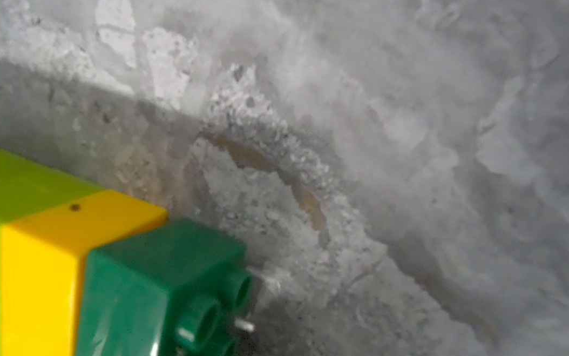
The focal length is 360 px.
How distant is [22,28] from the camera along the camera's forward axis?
95 mm

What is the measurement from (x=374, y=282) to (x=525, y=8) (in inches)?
2.28

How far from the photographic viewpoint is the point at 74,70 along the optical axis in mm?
94

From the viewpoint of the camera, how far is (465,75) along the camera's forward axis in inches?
2.90

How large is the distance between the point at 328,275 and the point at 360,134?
0.105 feet

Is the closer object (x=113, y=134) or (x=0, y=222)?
(x=0, y=222)

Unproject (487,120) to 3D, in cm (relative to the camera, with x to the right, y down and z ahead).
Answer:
(4.0, -1.0, 7.4)

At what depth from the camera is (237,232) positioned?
0.09 meters

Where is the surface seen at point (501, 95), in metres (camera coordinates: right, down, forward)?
(0.041, -0.015, 0.073)

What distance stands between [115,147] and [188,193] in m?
0.02

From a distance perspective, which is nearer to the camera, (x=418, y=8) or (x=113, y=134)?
(x=418, y=8)

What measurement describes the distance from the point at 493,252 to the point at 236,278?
0.181ft

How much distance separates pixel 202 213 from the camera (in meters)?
0.09

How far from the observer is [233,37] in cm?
8.2

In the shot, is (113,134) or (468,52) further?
(113,134)

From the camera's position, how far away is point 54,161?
100 millimetres

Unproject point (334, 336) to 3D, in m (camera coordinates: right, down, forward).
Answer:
(0.012, 0.037, 0.090)

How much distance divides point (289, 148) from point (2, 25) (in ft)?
0.28

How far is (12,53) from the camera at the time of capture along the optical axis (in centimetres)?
9.7

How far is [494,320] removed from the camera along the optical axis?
0.08 metres
